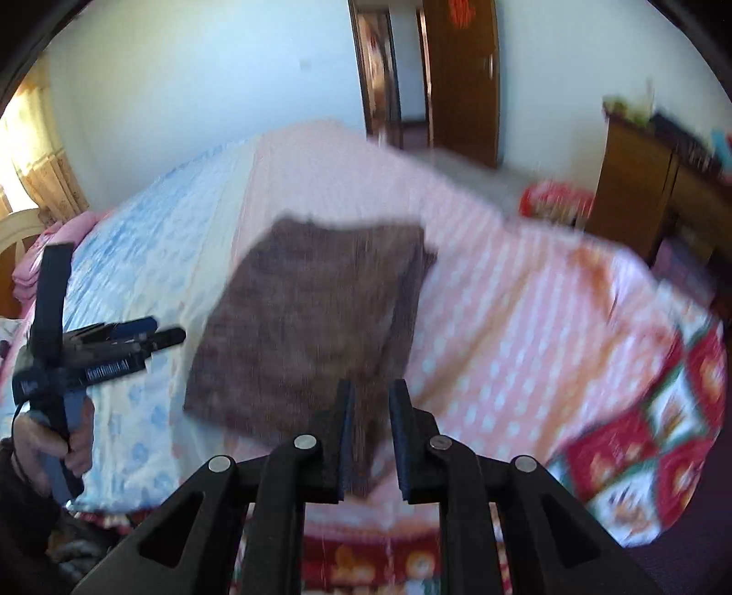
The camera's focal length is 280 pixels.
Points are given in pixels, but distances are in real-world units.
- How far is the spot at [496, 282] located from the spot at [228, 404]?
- 263 millimetres
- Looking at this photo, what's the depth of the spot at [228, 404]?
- 190 millimetres
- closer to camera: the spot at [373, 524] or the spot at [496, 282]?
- the spot at [373, 524]
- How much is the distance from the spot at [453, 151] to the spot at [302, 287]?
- 2757 millimetres
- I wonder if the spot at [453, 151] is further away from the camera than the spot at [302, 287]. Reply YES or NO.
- YES
